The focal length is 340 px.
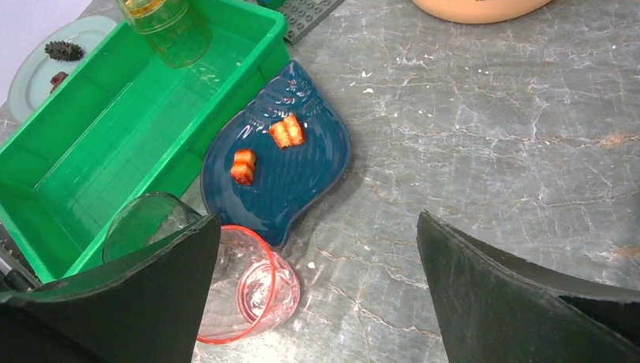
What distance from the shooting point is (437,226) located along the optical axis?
0.125m

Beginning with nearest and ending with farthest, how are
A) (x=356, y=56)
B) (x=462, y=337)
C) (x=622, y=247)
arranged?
(x=462, y=337)
(x=622, y=247)
(x=356, y=56)

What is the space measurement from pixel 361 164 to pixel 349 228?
0.069 metres

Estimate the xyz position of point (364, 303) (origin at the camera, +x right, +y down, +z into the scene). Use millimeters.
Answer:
(40, 108, 299)

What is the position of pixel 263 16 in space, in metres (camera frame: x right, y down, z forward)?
(-0.066, -0.192, 0.393)

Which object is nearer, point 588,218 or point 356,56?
point 588,218

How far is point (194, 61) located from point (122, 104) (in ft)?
0.406

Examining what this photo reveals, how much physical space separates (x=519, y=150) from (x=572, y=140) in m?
0.045

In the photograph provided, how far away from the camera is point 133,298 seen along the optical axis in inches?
3.23

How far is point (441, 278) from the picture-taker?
0.120m

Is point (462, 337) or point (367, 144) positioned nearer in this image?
point (462, 337)

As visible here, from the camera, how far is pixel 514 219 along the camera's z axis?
29.2 cm

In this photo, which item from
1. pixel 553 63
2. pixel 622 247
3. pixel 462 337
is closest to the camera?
pixel 462 337

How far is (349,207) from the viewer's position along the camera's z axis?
0.338m

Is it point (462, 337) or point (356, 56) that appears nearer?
point (462, 337)

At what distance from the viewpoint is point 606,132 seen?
30.0cm

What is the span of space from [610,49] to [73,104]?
63.7 cm

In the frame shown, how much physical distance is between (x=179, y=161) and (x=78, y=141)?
23.4cm

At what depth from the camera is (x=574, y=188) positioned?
0.289m

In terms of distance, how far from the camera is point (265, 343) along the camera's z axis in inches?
12.15

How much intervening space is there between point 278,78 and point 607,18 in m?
0.348

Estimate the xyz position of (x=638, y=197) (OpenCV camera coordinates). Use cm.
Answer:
(26.0, 1.3, 27.4)

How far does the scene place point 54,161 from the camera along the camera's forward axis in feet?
1.555
